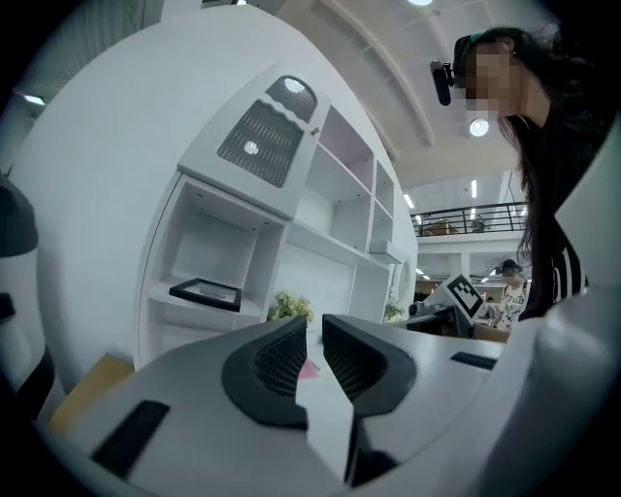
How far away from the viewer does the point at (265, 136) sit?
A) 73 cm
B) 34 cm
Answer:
B
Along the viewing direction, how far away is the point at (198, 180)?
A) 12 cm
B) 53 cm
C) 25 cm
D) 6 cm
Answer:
C
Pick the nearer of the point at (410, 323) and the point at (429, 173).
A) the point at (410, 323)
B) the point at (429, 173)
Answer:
A
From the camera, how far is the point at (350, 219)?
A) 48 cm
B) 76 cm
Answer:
B
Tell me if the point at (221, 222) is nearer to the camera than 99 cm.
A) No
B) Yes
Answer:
B
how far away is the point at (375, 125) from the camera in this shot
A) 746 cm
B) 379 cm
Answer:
B
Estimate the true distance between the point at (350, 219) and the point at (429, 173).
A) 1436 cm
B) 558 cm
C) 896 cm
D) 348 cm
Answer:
B
